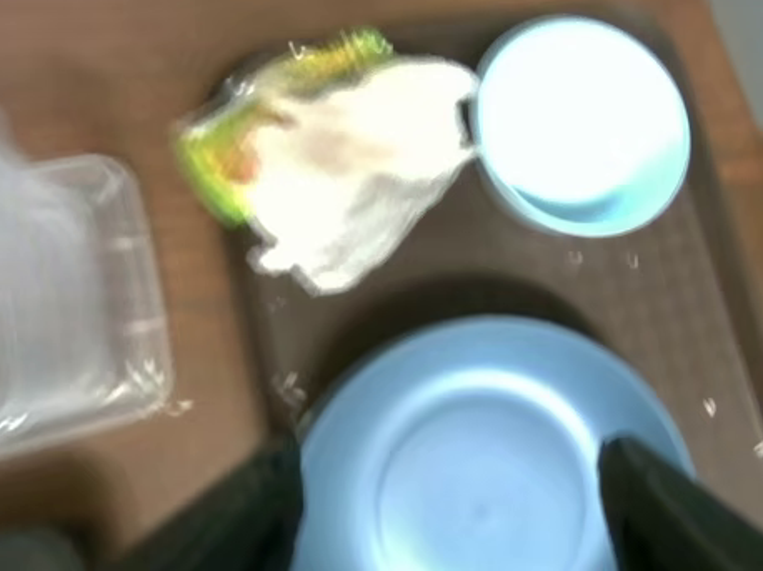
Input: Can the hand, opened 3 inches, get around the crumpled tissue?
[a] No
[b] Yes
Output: a
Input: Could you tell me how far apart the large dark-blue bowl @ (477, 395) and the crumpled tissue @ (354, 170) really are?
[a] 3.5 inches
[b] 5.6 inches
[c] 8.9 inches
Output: b
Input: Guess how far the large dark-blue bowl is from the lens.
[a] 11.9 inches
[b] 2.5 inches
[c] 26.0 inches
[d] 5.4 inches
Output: a
